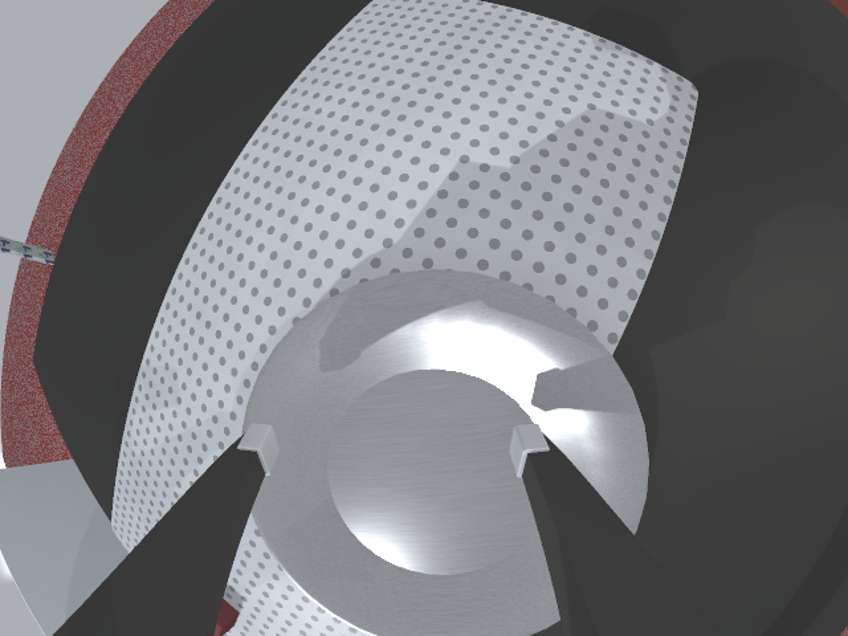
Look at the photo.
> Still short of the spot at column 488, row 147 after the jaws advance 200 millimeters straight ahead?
No
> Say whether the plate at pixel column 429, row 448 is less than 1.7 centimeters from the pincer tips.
No
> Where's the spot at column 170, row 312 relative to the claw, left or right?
left
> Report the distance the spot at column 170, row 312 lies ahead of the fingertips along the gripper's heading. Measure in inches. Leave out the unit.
3.7
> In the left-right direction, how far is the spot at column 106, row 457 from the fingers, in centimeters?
left: 28.6
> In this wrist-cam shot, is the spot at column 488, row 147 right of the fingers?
Yes
